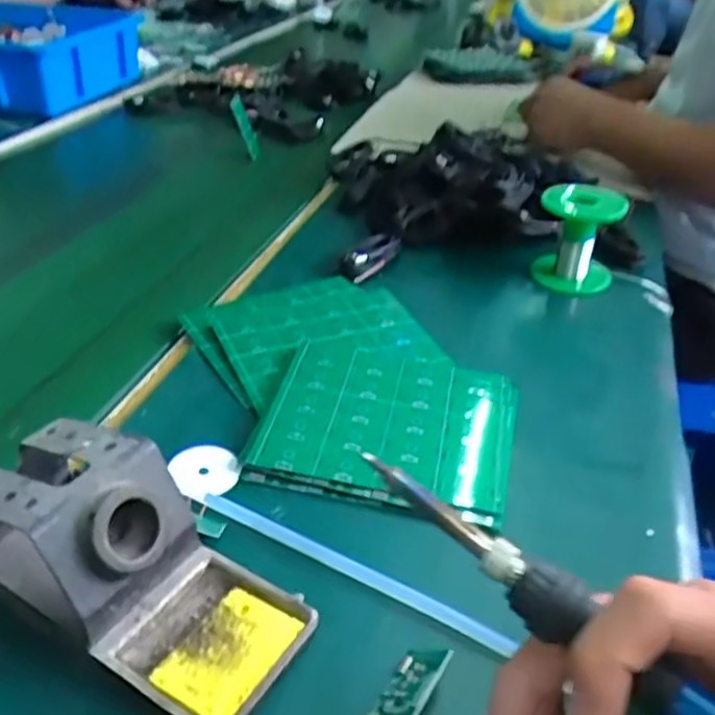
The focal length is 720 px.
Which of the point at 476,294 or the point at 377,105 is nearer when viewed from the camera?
the point at 476,294

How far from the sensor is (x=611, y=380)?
530 mm

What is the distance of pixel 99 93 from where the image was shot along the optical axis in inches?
39.83

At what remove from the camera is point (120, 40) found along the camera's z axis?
1030 millimetres

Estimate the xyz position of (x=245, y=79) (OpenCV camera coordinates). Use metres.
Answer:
(-0.170, -0.421, 1.095)

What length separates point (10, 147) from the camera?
2.758 feet

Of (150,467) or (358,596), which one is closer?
(150,467)

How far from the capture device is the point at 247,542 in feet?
1.24

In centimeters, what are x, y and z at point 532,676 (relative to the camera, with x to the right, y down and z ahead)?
(5.5, 10.1, 22.8)

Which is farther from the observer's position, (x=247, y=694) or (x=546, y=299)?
(x=546, y=299)

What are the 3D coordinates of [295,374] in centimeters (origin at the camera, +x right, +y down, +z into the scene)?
(-4.1, 1.1, 47.4)

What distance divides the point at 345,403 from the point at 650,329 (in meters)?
0.29

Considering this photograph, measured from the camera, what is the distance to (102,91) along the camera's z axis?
1.02m

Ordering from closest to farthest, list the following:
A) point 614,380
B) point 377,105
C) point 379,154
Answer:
point 614,380
point 379,154
point 377,105

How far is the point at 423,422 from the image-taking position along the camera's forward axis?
44.6 cm

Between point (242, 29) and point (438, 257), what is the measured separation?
1.11 metres

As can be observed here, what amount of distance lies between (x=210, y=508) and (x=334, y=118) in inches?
33.65

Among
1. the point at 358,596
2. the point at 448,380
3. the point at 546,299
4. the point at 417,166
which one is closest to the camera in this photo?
the point at 358,596

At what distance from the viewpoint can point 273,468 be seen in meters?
0.41

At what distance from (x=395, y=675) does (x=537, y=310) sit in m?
0.39

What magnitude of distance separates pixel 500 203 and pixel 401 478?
464mm

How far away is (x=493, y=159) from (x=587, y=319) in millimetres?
194

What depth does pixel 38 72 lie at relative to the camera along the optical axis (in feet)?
3.02
